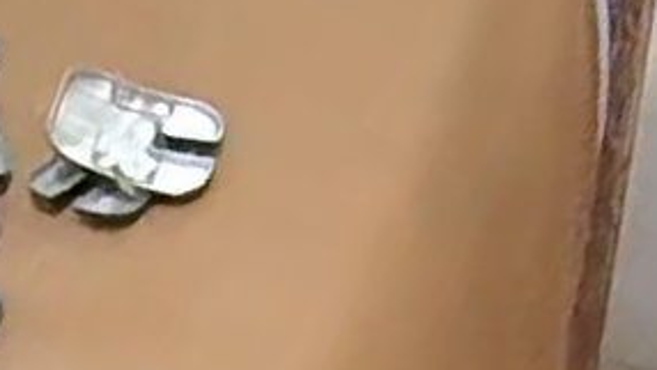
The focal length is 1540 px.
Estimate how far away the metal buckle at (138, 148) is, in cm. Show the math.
Edge pixels: (46, 129), (215, 176)
Actual size ≈ 4.1 cm
Apparent size = √((215 - 46)² + (176 - 129)²) = 175 px
Depth = focal length × actual size / apparent size = 1540 × 4.1 / 175 = 36.1 cm
